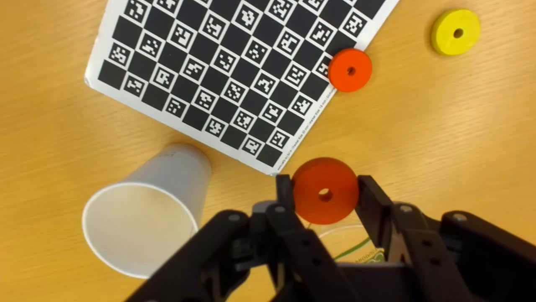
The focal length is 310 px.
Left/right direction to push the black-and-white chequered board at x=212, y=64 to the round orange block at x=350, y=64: right.
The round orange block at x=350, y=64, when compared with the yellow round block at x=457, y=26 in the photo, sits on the left.
